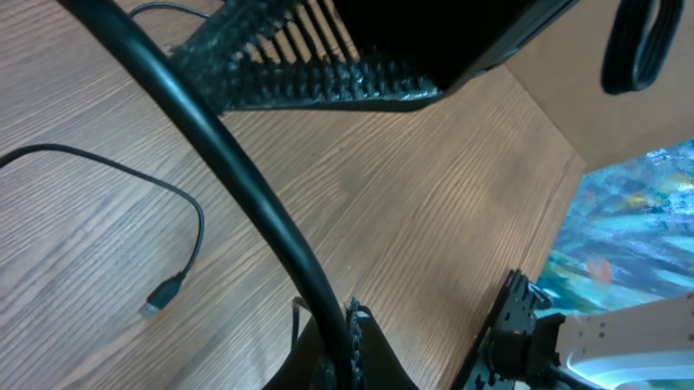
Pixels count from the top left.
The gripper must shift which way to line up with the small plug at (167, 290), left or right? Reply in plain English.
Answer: The side of the gripper that the small plug at (167, 290) is on is the left.
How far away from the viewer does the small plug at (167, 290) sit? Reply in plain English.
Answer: From the lens, the small plug at (167, 290) is about 38.3 cm away.
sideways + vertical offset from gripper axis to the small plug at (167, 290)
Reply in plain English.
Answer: To line the gripper up with the small plug at (167, 290) in its own frame, it should move 19.7 cm left and 19.0 cm down.
